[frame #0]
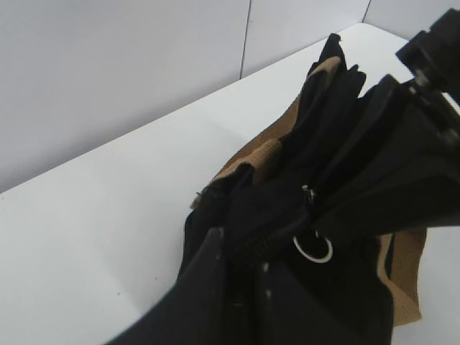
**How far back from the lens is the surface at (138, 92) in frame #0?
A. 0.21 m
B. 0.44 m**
B.

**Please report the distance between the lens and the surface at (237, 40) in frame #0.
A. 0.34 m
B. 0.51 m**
B.

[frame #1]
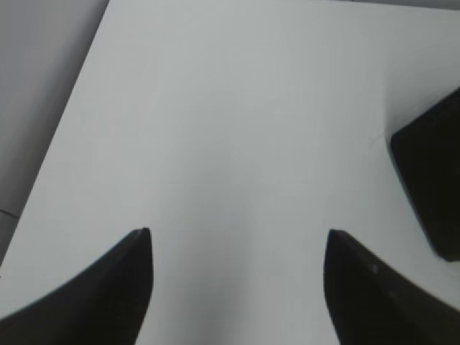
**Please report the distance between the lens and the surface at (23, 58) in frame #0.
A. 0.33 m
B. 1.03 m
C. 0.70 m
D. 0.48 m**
A.

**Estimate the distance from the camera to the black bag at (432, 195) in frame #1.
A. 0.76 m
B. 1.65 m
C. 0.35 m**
C.

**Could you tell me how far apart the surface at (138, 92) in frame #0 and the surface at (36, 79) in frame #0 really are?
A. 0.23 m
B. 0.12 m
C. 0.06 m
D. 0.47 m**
B.

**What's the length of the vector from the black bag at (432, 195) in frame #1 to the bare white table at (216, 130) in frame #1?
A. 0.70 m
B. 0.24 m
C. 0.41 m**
B.

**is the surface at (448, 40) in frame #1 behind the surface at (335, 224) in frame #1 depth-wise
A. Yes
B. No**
A.

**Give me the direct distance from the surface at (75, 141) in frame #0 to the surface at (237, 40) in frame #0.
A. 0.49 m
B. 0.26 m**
B.

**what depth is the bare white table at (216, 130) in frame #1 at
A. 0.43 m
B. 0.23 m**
A.

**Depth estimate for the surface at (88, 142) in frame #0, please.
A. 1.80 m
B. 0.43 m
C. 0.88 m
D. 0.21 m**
B.

